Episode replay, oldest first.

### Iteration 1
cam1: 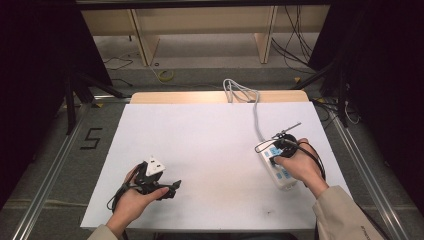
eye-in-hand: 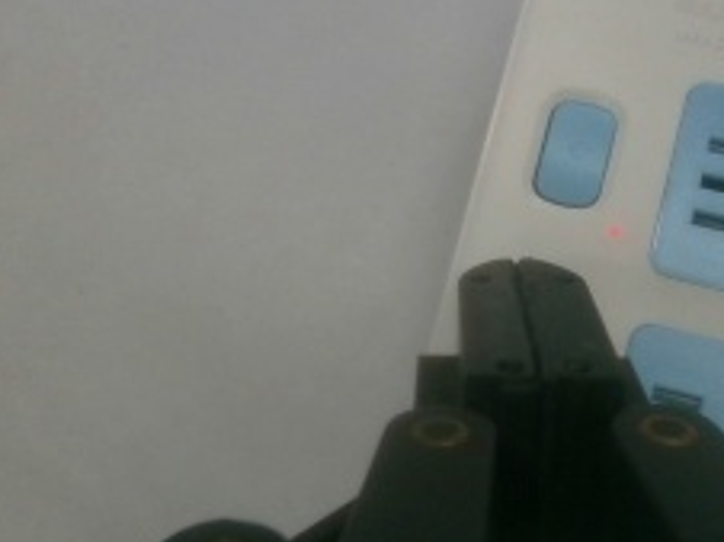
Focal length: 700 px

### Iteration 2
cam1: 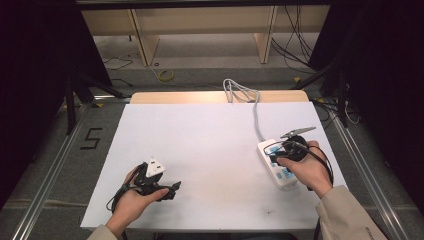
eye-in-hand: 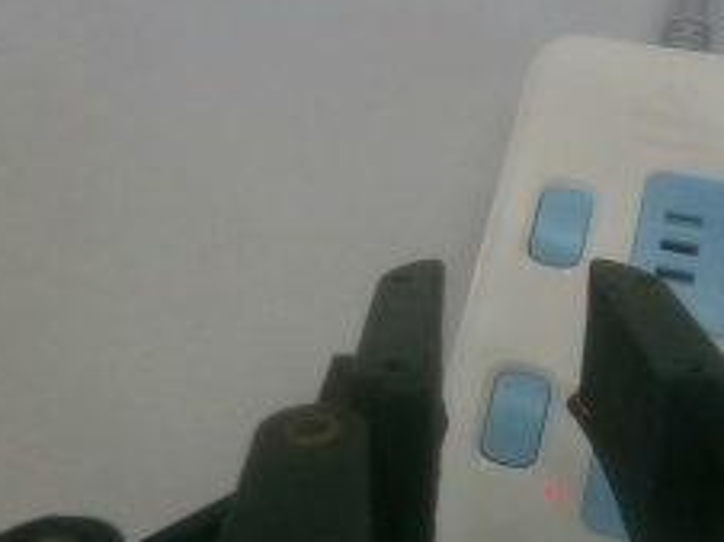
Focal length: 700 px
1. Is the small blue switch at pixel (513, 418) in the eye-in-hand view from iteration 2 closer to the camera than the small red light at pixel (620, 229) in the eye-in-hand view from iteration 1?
no
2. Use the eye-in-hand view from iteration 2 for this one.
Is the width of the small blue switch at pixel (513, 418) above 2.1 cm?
no
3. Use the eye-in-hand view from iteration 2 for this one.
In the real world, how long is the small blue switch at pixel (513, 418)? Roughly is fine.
roughly 2 cm
